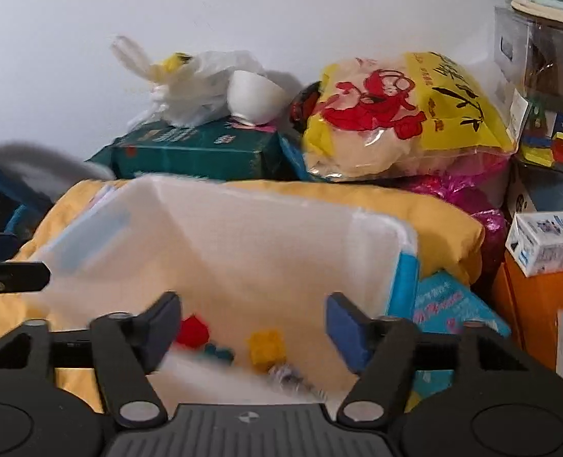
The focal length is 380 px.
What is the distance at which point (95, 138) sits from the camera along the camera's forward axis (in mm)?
835

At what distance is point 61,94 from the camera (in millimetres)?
778

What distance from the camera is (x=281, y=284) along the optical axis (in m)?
0.37

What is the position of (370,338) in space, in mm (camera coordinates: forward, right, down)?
(98, 24, 29)

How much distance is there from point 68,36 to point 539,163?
2.965 ft

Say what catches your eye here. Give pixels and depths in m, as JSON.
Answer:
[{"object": "yellow block", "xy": [267, 344], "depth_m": 0.348}, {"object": "yellow cloth", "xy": [437, 220], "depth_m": 0.366}, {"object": "white plastic bin", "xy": [259, 246], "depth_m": 0.357}, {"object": "red block", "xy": [193, 330], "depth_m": 0.349}]

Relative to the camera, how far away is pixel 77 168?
0.91 m

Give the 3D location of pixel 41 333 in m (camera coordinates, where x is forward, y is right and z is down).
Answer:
(0.075, -0.056, 0.026)

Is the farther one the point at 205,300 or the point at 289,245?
the point at 205,300

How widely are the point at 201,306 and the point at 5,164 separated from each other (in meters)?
1.02

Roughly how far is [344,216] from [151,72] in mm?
379

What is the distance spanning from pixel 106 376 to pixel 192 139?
0.54 metres

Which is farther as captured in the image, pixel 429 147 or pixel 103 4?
pixel 103 4

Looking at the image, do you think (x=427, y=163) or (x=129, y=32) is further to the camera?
(x=129, y=32)

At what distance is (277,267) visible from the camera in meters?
0.36

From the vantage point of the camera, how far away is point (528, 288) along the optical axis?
0.30 meters

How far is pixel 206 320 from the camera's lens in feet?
1.27

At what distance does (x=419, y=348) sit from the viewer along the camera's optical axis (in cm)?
8.7
